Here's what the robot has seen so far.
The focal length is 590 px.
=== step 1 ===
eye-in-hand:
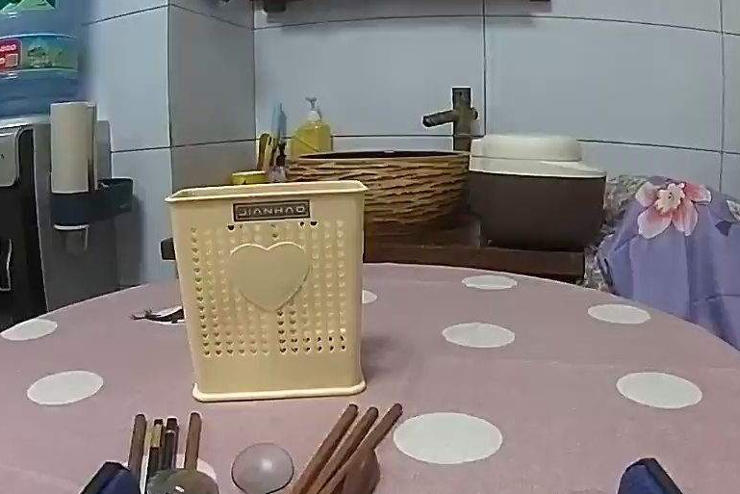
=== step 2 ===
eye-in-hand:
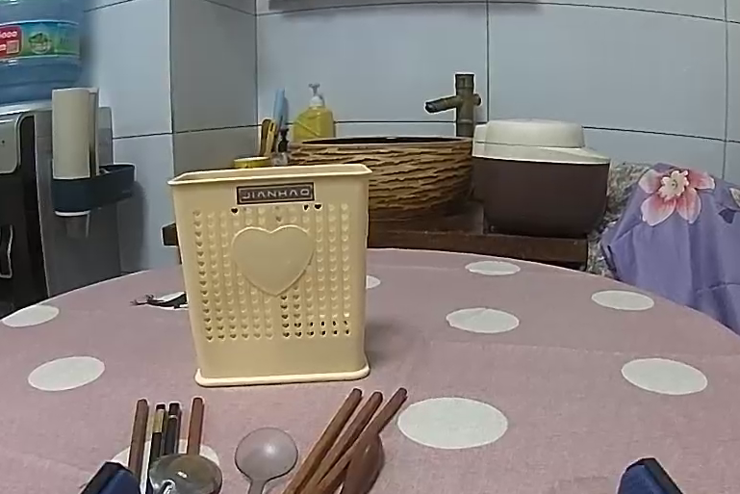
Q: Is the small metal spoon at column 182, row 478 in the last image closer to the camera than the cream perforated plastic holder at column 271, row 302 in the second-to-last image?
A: yes
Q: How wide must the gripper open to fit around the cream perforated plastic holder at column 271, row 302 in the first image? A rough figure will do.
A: 0.13m
